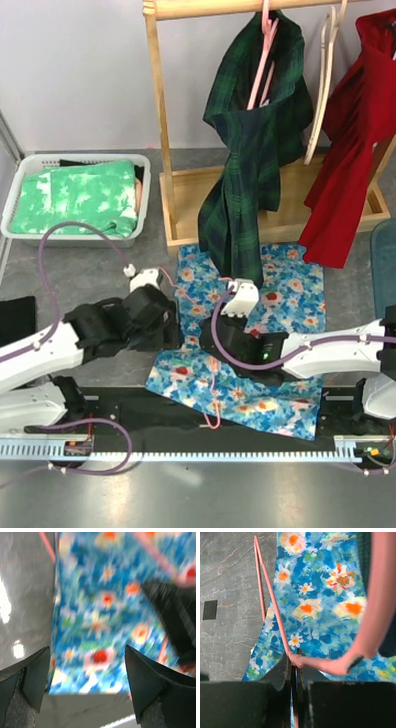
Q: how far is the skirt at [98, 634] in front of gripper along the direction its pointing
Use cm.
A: 5.5cm
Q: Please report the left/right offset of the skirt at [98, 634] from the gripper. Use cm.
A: Right by 1.5cm
